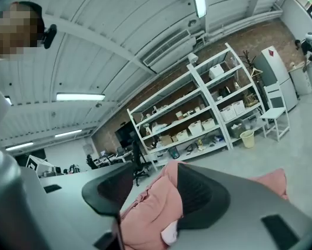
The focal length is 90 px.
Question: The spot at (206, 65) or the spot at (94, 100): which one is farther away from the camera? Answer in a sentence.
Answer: The spot at (94, 100) is farther.

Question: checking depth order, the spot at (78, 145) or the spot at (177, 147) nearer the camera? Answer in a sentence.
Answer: It's the spot at (177, 147).

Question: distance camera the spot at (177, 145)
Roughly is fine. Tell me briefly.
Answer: 10 ft from the camera.

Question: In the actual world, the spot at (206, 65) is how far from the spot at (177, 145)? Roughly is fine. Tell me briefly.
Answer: Looks like 9 ft.

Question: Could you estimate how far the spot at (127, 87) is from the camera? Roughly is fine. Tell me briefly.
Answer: 11 ft.

